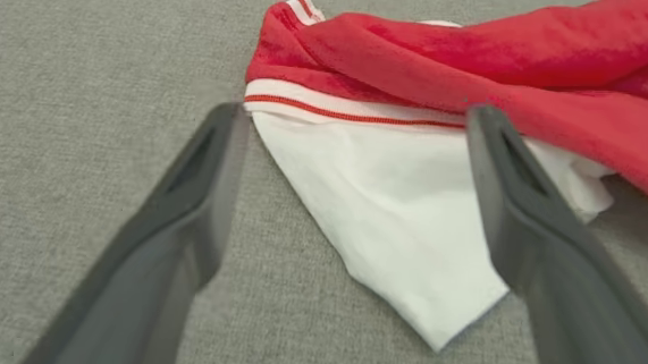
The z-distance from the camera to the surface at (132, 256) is 3 inches.
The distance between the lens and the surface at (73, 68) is 10 inches.
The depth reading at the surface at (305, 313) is 7 inches.
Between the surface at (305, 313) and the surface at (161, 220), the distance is 4 inches.
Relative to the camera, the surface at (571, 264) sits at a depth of 3 inches.
